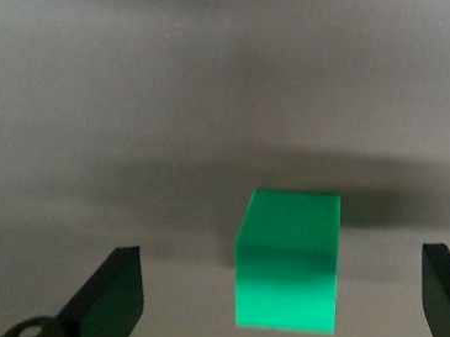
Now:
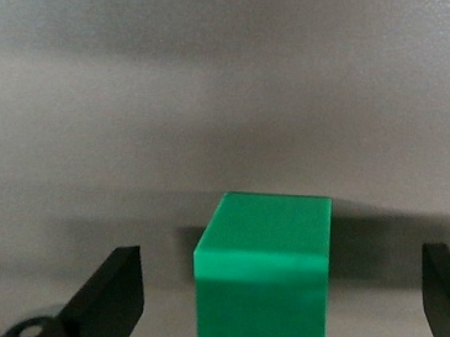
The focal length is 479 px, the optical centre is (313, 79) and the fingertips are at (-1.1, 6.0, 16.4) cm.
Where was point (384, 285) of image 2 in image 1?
[386, 229]
